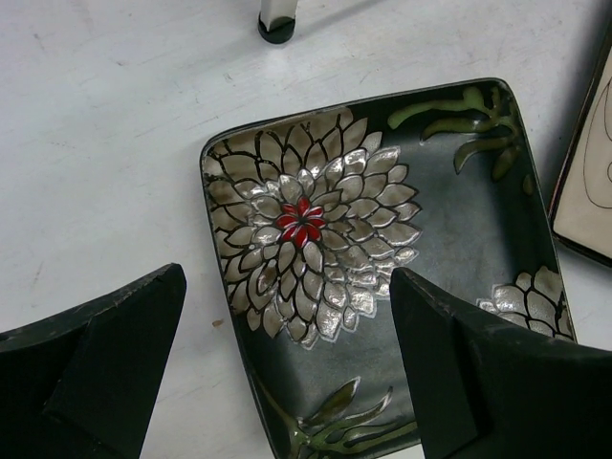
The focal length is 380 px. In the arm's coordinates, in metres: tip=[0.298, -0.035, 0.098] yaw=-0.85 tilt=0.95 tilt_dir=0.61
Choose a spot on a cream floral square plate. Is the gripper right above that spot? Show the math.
Cream floral square plate: at (335, 196)
Spot straight below the gripper: (273, 268)
Error right in the image ≈ 0.036 m
Error up in the image ≈ 0.043 m
Image right, in the arm's axes = (cos(yaw), sin(yaw)) = (cos(-0.85), sin(-0.85)) = (0.660, -0.751)
Image up, in the arm's axes = (-sin(yaw), cos(yaw)) = (0.751, 0.660)
Move = error right * image right + error up * image up = 0.036 * (0.660, -0.751) + 0.043 * (0.751, 0.660) = (0.056, 0.001) m
Goal = tip + move = (0.298, -0.035) + (0.056, 0.001) = (0.354, -0.034) m
Distance to move = sqrt(0.056^2 + 0.001^2) = 0.056 m
Lined up (within 0.02 m)? 0.056 >= 0.02, so no
